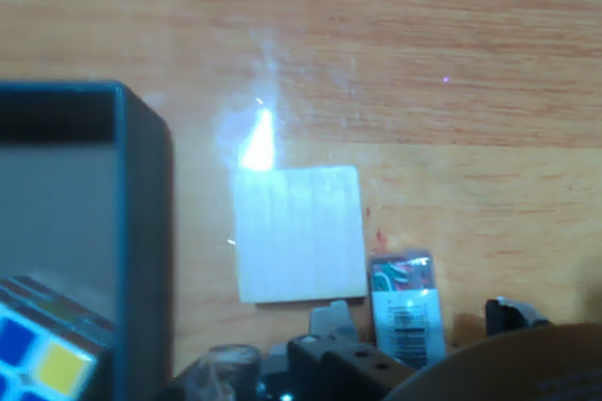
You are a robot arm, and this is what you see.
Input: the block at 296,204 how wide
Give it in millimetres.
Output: Probably around 48 mm.
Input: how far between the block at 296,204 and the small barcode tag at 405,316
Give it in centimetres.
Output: 5.8 cm
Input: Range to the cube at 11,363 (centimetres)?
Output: 22.4 cm.
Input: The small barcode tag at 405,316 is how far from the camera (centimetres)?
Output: Roughly 23.5 cm from the viewpoint.
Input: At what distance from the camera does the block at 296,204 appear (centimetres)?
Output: Its depth is about 23.9 cm.
